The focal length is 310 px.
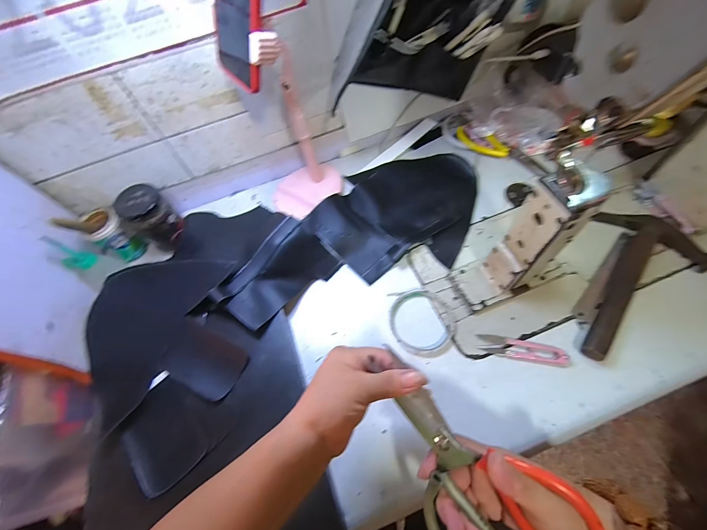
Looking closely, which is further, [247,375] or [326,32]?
[326,32]

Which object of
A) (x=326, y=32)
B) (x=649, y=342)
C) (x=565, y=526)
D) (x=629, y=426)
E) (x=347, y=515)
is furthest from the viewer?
(x=629, y=426)

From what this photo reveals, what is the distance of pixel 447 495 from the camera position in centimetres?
25.4

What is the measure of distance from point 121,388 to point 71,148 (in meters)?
0.34

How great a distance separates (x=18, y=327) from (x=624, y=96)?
23.54 inches

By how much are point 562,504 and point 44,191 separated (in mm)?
702

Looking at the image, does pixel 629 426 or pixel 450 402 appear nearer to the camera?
pixel 450 402

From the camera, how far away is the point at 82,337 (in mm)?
425

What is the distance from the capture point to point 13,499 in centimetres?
30.2

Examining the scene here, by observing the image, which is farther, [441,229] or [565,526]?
[441,229]

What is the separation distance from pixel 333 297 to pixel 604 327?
0.35m

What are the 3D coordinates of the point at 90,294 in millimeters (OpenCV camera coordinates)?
(-387, 44, 455)

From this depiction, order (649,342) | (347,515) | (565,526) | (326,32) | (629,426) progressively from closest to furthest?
(565,526)
(347,515)
(649,342)
(326,32)
(629,426)

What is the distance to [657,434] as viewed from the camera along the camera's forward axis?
3.083 ft

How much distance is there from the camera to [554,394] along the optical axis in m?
0.36

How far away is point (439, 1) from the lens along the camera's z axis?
40.8cm

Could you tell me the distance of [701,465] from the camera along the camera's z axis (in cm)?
87.5

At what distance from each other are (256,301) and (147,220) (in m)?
0.20

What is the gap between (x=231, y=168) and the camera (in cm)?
54.5

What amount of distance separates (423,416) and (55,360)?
441 mm

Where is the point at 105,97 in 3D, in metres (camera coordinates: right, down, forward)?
(-0.320, -0.216, 0.398)

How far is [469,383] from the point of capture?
37.6 centimetres

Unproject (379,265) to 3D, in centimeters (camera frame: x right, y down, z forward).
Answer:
(3.9, 0.1, 46.1)
